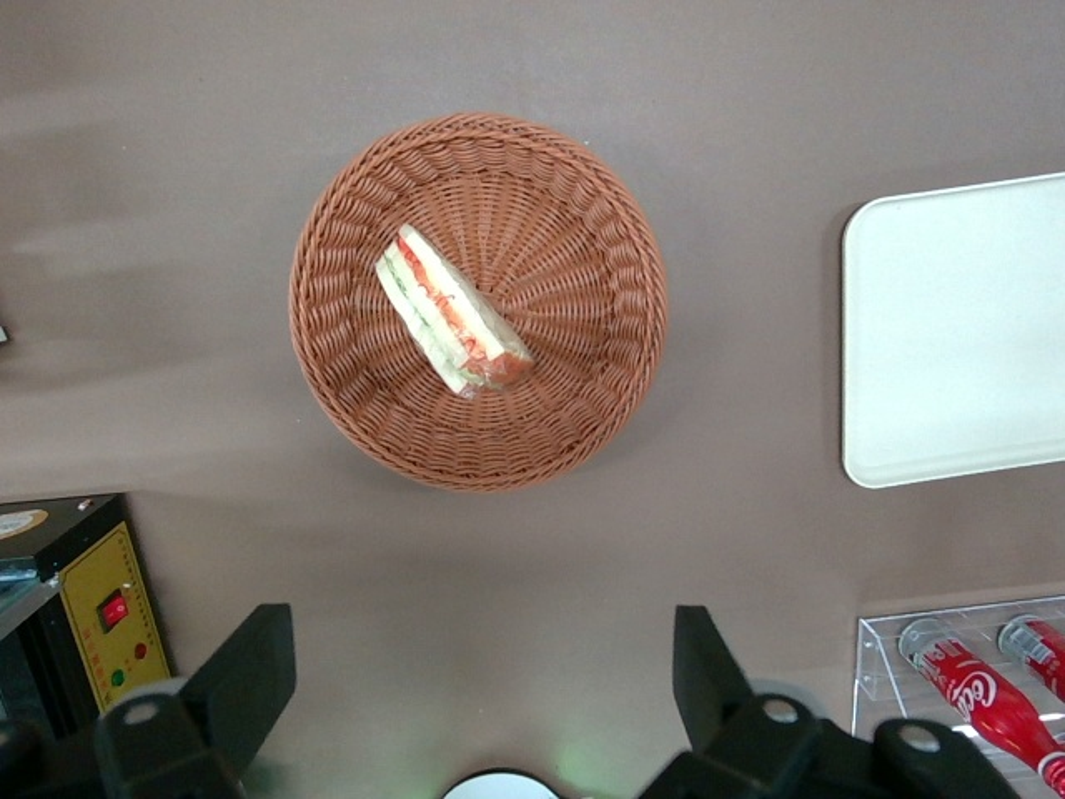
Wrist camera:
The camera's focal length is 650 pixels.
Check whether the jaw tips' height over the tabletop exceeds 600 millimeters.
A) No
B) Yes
A) No
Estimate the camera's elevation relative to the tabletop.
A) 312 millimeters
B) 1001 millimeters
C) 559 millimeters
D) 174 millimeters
C) 559 millimeters
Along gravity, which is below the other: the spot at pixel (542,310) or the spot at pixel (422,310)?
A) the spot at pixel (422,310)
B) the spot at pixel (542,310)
B) the spot at pixel (542,310)
